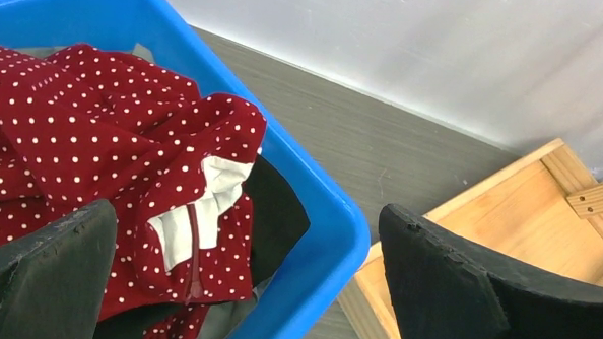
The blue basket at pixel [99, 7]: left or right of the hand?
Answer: Left.
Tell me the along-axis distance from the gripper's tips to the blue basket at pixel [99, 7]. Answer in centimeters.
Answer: 34.1cm.
